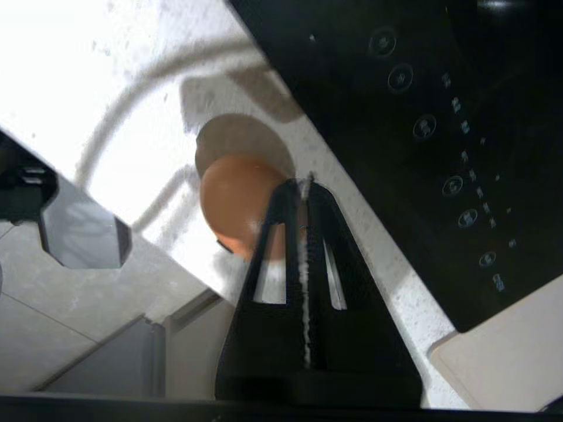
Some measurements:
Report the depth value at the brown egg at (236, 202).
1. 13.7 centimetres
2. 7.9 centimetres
1
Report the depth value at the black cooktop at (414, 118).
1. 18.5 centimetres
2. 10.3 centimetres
1
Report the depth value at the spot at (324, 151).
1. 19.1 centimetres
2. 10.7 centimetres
1
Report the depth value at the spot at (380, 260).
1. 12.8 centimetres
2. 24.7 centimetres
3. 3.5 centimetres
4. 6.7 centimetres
2
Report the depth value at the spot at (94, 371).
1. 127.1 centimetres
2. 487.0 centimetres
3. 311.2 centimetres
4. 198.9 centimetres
1
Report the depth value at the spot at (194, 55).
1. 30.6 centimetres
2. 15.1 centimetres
2
